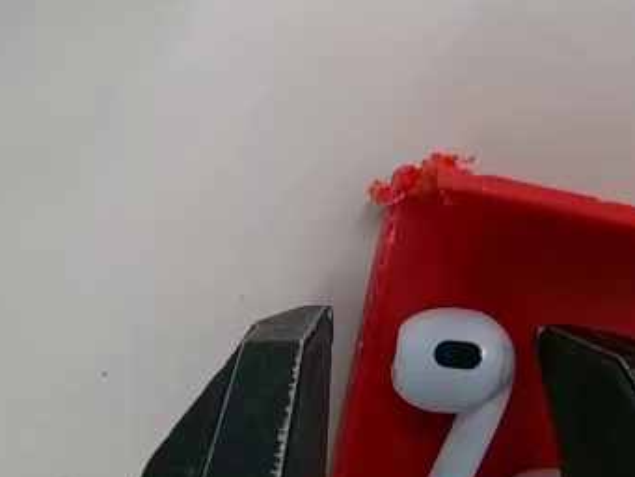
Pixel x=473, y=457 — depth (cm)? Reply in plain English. From where the picture was taken, pixel x=473, y=457 is about 9.7 centimetres away.
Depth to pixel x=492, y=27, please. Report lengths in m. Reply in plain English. The distance between the lens and pixel x=492, y=27 is 0.104 metres.
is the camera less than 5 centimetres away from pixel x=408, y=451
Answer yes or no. No
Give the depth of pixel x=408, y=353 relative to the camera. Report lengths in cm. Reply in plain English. From where the picture was taken, pixel x=408, y=353 is about 9.3 centimetres away.
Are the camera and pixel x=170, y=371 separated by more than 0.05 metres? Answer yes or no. Yes
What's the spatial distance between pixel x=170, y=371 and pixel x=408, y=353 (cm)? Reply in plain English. The vector from pixel x=170, y=371 to pixel x=408, y=353 has a length of 3.6 centimetres.
